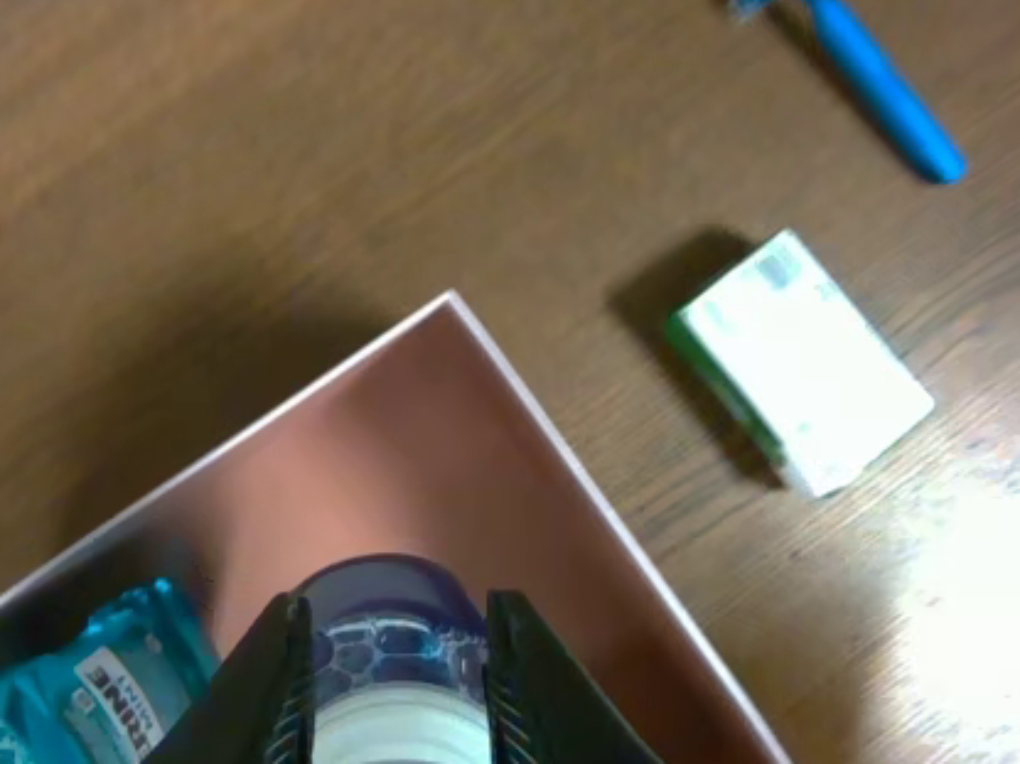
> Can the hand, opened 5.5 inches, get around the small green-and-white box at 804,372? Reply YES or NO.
YES.
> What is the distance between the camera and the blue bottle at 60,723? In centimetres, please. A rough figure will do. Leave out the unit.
19
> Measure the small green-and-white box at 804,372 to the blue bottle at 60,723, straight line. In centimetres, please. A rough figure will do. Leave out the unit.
26
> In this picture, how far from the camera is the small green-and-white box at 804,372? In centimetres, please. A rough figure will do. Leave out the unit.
29
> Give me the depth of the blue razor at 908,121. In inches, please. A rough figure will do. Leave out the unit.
12
